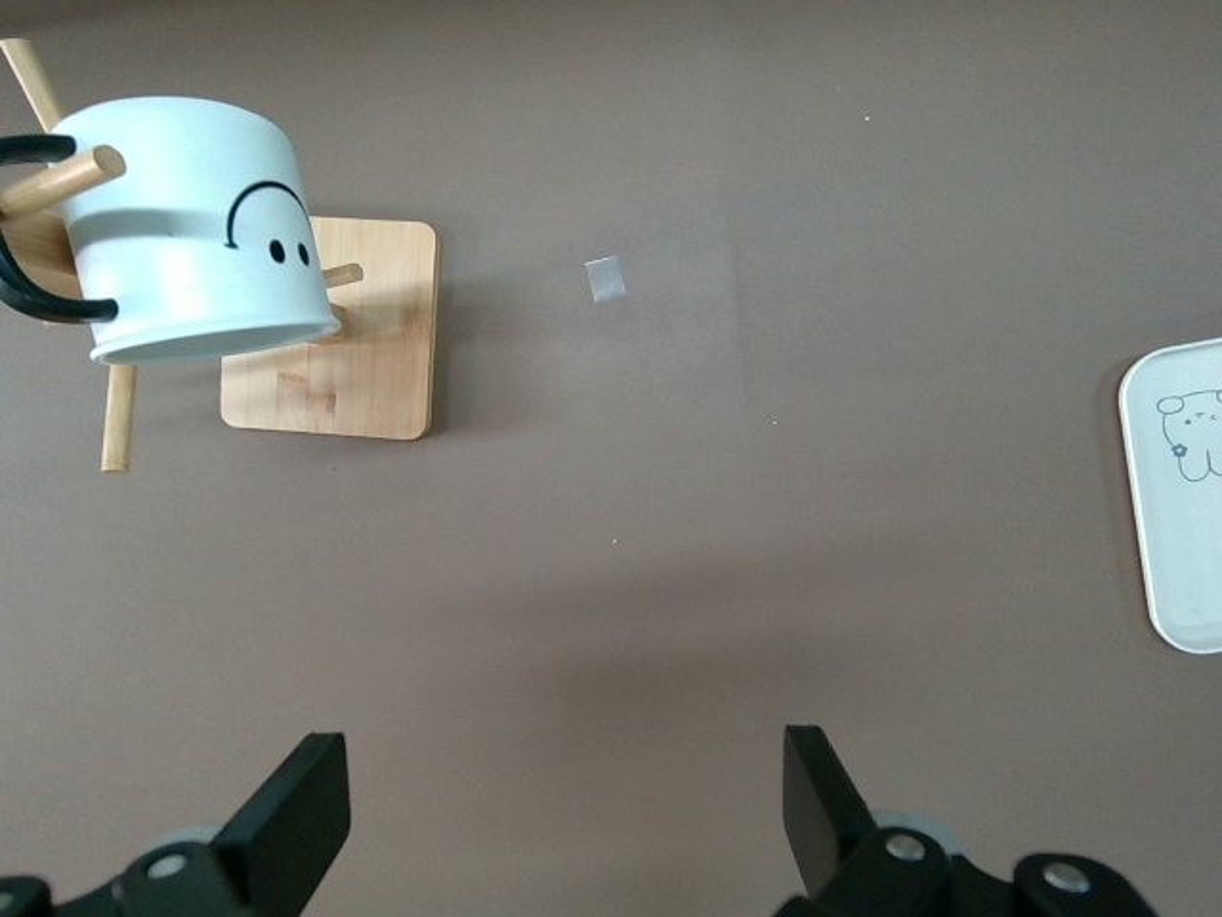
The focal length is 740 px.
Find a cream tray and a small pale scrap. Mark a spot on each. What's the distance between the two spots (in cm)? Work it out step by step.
Cream tray: pixel (1184, 497), depth ~ 51.7 cm
Small pale scrap: pixel (606, 281), depth ~ 54.1 cm
Difference in the image plane ~ 43.8 cm
Depth difference = 54.1 - 51.7 = 2.4 cm
Straight-line distance = sqrt(difference in the image plane**2 + depth difference**2) = sqrt(43.8**2 + 2.4**2) = 43.9 cm
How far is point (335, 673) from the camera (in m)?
0.578
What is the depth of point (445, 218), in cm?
54.6
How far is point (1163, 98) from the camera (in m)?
0.503
